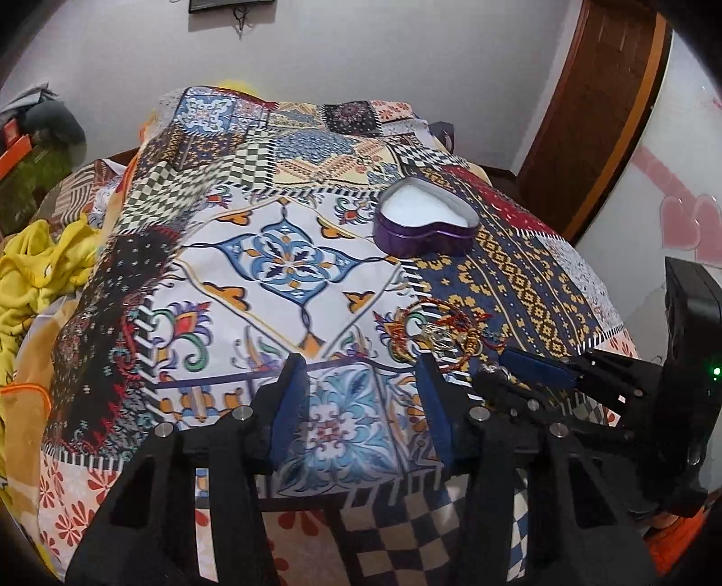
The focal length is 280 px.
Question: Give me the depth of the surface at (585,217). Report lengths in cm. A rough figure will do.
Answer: It's roughly 88cm from the lens.

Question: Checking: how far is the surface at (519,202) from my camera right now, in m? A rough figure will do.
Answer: 1.78m or so.

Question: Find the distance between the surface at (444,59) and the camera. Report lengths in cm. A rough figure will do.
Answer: It's roughly 111cm from the lens.

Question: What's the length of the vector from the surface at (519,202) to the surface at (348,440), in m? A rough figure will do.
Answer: I get 2.18m.

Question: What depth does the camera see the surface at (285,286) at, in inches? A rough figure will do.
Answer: It's roughly 7in from the lens.

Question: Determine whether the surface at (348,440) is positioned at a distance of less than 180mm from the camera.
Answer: Yes

